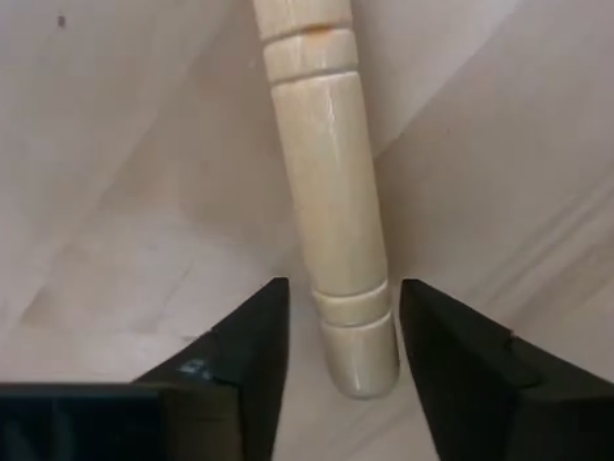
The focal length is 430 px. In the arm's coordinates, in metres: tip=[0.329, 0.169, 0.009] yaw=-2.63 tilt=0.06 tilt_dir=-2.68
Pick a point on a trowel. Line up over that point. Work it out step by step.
Trowel: at (328, 176)
Going straight down, the gripper lands at: (346, 306)
Gap right in the image ≈ -0.007 m
Gap up in the image ≈ 0.038 m
Image right, in the arm's axes = (cos(yaw), sin(yaw)) = (cos(-2.63), sin(-2.63)) = (-0.872, -0.490)
Image up, in the arm's axes = (-sin(yaw), cos(yaw)) = (0.490, -0.872)
Move = gap right * image right + gap up * image up = -0.007 * (-0.872, -0.490) + 0.038 * (0.490, -0.872) = (0.025, -0.030) m
Goal = tip + move = (0.329, 0.169) + (0.025, -0.030) = (0.354, 0.139) m
Distance to move = sqrt(0.025^2 + (-0.030)^2) = 0.039 m
Lined up before the move (within 0.02 m)? 0.039 >= 0.02, so no
